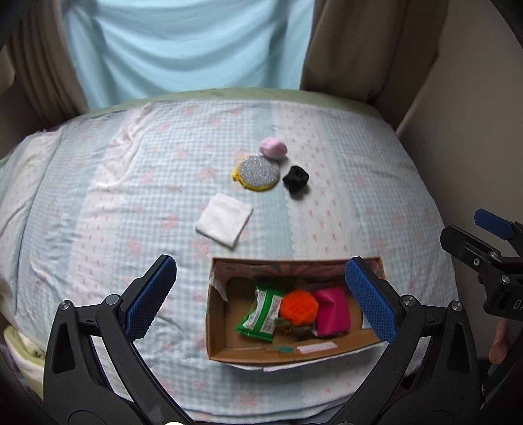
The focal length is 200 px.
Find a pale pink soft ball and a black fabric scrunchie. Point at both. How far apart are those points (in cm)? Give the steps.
Pale pink soft ball: pixel (273, 148), depth ≈ 50.9 cm
Black fabric scrunchie: pixel (296, 178), depth ≈ 48.0 cm
Difference across the image ≈ 9.8 cm
Depth difference = 50.9 - 48.0 = 2.9 cm
Distance = √(difference across the image² + depth difference²) = √(9.8² + 2.9²) = 10.2 cm
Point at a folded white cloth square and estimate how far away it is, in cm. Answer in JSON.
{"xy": [225, 219], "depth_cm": 45.1}
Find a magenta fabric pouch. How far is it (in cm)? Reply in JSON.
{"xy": [332, 311], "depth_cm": 31.7}
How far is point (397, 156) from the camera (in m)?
0.613
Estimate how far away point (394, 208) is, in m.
0.502
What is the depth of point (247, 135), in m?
0.593
